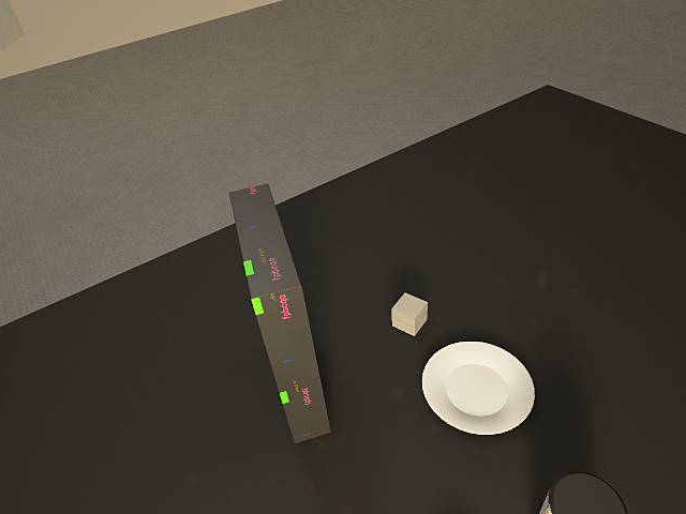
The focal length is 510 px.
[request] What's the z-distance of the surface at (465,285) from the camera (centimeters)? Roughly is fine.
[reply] 90 cm
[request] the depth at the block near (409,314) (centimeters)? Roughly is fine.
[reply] 81 cm
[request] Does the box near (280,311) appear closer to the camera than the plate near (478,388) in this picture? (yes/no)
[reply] Yes
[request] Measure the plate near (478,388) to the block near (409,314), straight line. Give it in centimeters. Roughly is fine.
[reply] 15 cm
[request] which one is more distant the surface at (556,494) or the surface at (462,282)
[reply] The surface at (462,282)
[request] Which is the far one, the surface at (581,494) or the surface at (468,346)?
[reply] The surface at (468,346)
